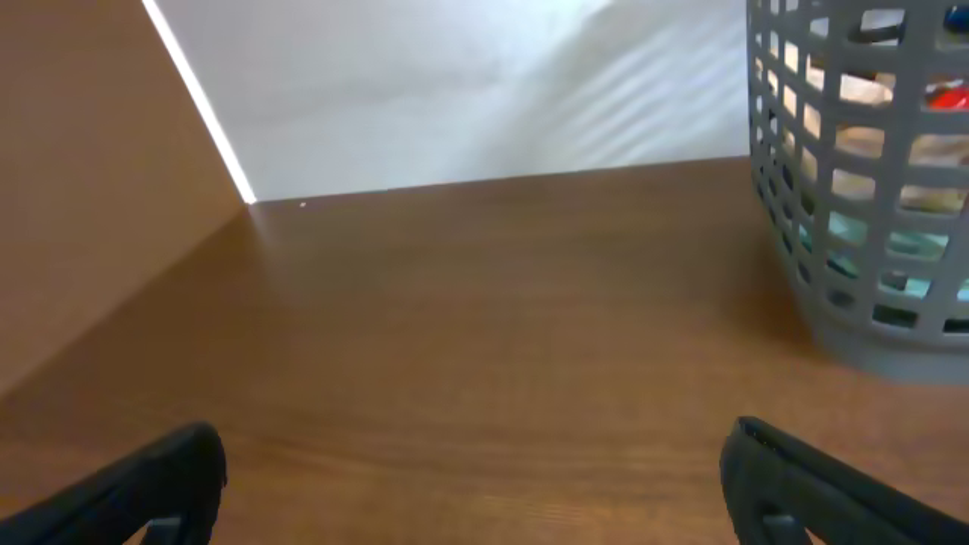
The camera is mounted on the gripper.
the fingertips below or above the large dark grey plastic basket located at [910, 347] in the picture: Below.
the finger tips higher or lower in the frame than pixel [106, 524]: Higher.
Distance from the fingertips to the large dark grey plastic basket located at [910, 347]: 0.28 m.
